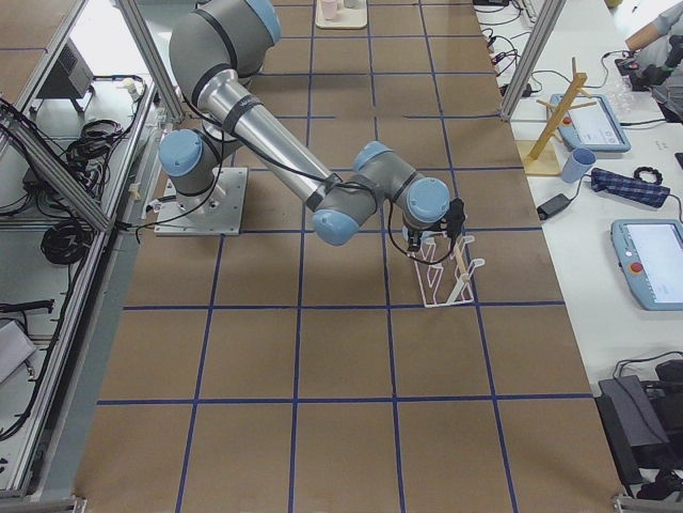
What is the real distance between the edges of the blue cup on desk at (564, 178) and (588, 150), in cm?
11.5
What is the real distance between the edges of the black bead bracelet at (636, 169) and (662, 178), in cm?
8.2
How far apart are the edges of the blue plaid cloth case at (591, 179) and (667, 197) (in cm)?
22.7
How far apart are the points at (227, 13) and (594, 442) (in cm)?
116.4
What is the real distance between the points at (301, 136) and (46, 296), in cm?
140.8
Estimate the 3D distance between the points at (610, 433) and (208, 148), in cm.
120.6
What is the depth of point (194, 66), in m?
0.658
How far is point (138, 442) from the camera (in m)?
0.902
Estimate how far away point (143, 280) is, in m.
1.103
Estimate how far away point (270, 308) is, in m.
1.061
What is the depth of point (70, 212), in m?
1.916
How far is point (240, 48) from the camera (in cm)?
70.3
